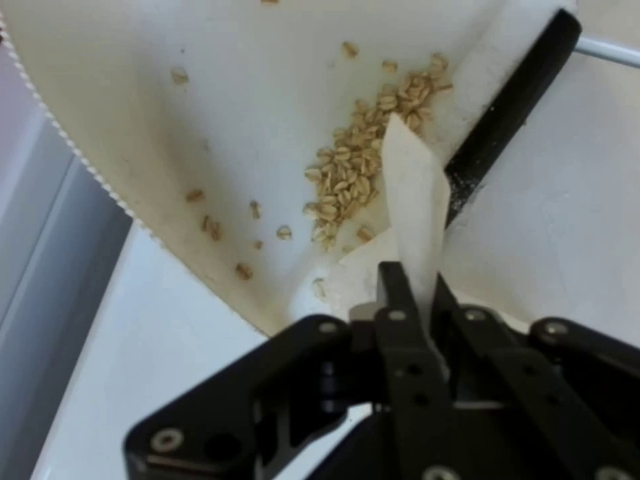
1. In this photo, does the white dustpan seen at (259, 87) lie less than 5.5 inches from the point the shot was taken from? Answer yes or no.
no
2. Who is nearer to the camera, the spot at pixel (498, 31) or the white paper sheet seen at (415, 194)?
the white paper sheet seen at (415, 194)
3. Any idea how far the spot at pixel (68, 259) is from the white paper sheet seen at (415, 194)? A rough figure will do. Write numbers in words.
nine inches
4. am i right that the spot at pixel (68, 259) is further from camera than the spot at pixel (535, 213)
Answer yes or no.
yes
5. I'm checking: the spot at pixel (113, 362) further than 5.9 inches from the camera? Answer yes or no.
yes
